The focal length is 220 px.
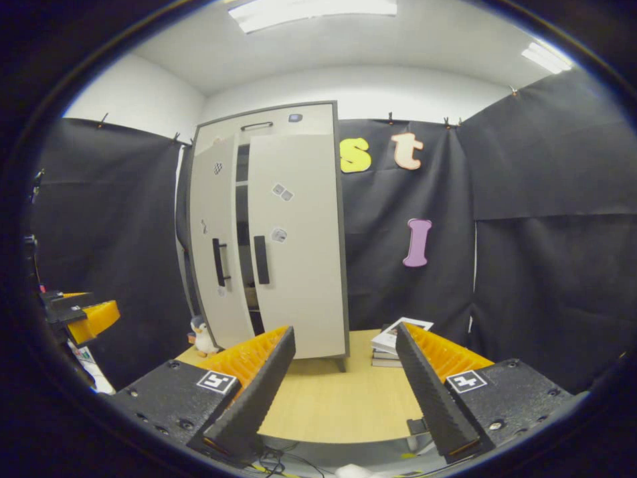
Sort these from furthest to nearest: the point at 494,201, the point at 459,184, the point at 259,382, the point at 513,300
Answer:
1. the point at 459,184
2. the point at 494,201
3. the point at 513,300
4. the point at 259,382

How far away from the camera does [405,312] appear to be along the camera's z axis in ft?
3.537

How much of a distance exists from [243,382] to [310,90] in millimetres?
1827

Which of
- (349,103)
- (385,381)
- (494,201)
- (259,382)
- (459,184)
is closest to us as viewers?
(259,382)

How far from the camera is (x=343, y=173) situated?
1140 millimetres

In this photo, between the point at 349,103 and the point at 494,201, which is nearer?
the point at 494,201

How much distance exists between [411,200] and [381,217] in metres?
0.214

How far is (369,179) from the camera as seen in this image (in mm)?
1120

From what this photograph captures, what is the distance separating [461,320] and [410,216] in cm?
80.5

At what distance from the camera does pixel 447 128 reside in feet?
3.380

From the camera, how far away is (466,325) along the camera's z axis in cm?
98.3

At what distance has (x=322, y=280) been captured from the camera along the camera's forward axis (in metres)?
0.588

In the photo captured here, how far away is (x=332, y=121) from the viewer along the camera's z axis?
1.984 ft

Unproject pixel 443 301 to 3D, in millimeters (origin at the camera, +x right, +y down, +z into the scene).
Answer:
(724, 416, 1028)

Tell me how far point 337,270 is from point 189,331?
127.4cm

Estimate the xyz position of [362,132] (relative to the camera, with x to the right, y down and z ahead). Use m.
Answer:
(0.253, -0.755, 1.141)

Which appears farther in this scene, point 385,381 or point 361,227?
point 361,227

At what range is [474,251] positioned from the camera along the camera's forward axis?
970 millimetres

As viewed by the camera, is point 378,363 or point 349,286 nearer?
point 378,363

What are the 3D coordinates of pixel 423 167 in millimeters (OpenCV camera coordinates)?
(607, -483, 1068)

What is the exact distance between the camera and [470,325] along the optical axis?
3.197 ft

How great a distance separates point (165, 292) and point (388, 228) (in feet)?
4.687

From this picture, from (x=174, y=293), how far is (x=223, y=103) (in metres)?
1.801
